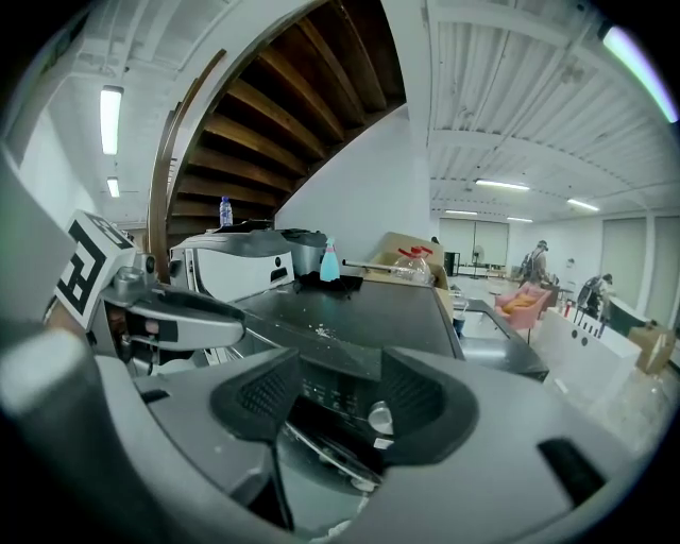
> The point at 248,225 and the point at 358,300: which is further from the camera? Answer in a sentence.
Out of the point at 248,225 and the point at 358,300, the one further from the camera is the point at 248,225.
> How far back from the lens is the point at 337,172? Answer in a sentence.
In this image, the depth of the point at 337,172 is roughly 5.2 ft.
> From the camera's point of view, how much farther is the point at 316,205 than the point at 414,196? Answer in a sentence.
With the point at 414,196 set to zero depth, the point at 316,205 sits at 1.0 ft.
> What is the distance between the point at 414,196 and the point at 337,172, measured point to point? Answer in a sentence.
The straight-line distance between the point at 414,196 and the point at 337,172 is 2.8 ft.
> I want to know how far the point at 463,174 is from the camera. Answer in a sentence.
Looking through the camera, the point at 463,174 is about 8.8 ft away.
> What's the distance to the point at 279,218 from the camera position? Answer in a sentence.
Measured from the camera, the point at 279,218 is 6.3 ft away.
